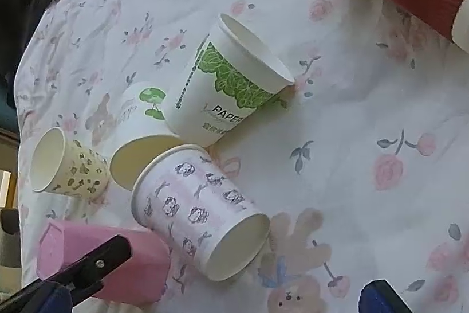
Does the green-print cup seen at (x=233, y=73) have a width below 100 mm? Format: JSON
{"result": true}
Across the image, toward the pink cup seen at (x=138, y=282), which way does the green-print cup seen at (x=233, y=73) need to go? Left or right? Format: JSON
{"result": "left"}
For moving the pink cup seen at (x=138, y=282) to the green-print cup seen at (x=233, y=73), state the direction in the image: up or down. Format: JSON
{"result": "up"}
